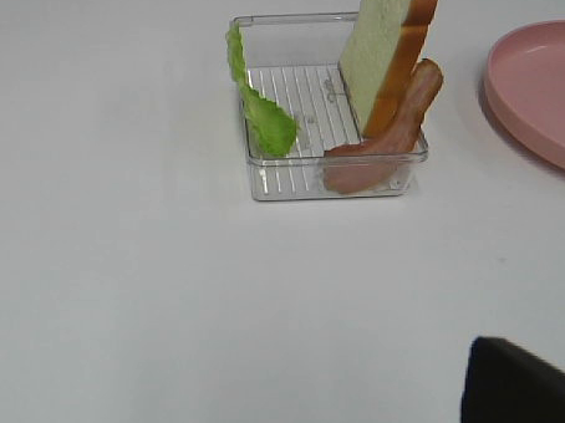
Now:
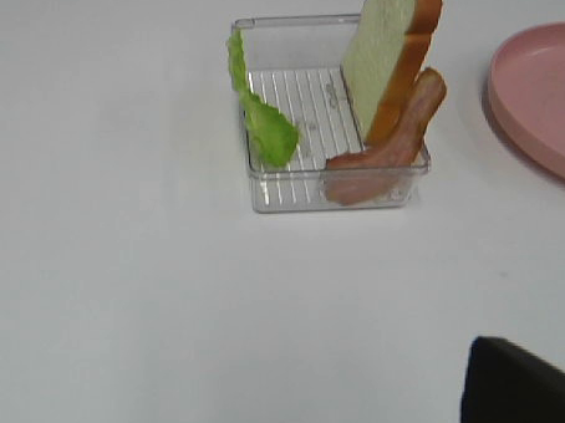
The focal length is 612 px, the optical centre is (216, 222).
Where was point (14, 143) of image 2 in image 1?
[14, 136]
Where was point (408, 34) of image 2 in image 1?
[405, 25]
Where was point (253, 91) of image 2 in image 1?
[252, 86]
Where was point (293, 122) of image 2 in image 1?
[291, 116]
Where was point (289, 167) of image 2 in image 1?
[288, 156]
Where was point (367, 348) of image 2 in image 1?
[367, 333]
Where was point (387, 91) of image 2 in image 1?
[385, 82]
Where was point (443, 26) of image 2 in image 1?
[439, 21]
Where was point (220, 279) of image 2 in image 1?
[220, 266]
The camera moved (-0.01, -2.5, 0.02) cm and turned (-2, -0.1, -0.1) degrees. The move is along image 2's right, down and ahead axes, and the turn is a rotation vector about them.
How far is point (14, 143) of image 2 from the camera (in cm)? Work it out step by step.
Same point in image 1: (14, 136)
Lens distortion: small
Without the rotation = (14, 136) rotated by (2, 0.1, 0.1) degrees = (14, 114)
Disparity in y = 114 − 143 = -29 px
Pixels from centre = 114 − 222 = -108 px
Depth = (focal length × move down − pixels from centre × move ahead) / disparity = (612 × (-2.5) − (-108) × 0.02) / (-29) = (-1530 − (-2.16)) / (-29) = -1527.84 / (-29) = 52.7 cm
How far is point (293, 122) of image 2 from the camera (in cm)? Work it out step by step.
Same point in image 1: (291, 116)
Lens distortion: small
Without the rotation = (291, 116) rotated by (2, 0.1, 0.1) degrees = (293, 94)
Disparity in y = 94 − 122 = -28 px
Pixels from centre = 94 − 222 = -128 px
Depth = (focal length × move down − pixels from centre × move ahead) / disparity = (612 × (-2.5) − (-128) × 0.02) / (-28) = (-1530 − (-2.56)) / (-28) = -1527.44 / (-28) = 54.6 cm
